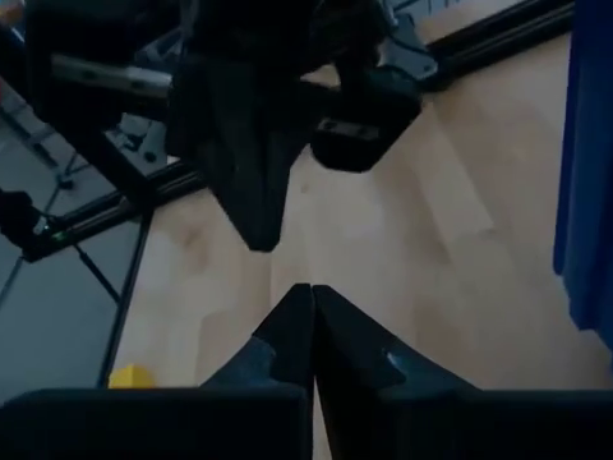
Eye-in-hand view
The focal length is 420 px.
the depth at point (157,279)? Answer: Approx. 0.513 meters
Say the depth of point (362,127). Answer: Approx. 0.241 meters
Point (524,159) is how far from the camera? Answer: Approx. 0.396 meters
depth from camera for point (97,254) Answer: Approx. 0.611 meters
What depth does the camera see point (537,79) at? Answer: Approx. 0.453 meters
